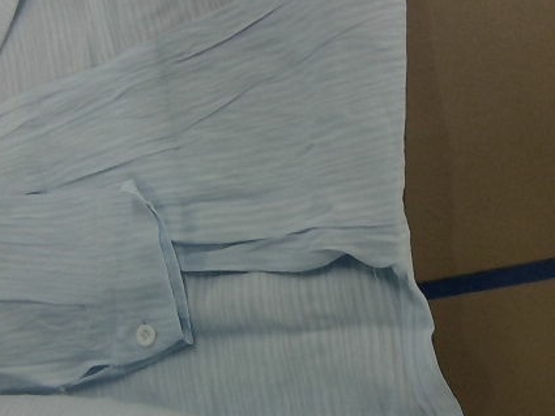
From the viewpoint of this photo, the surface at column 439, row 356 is 31.0 centimeters away.
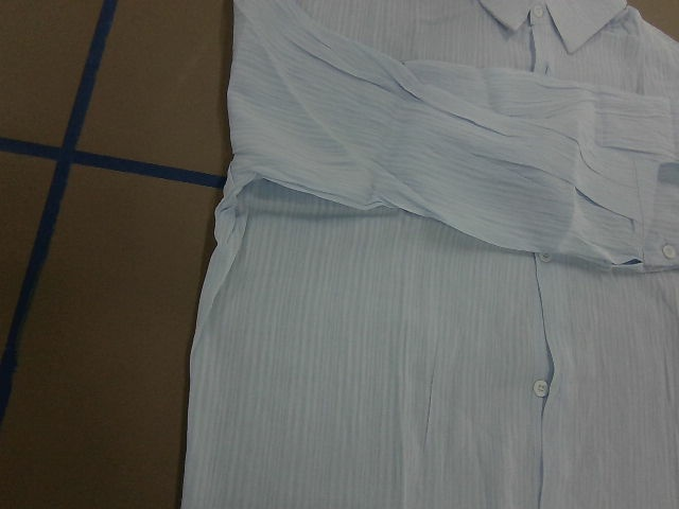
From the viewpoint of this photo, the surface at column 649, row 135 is 48.3 centimeters away.
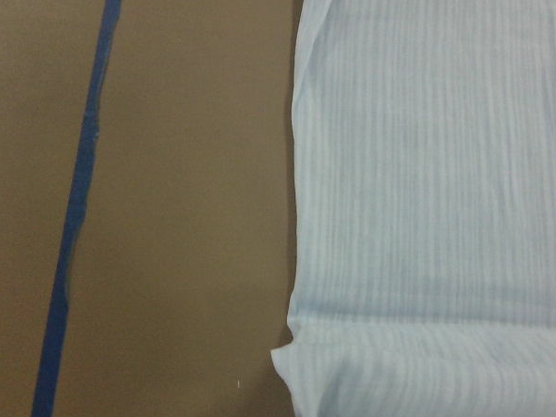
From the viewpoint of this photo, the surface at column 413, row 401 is 18.2 centimeters away.
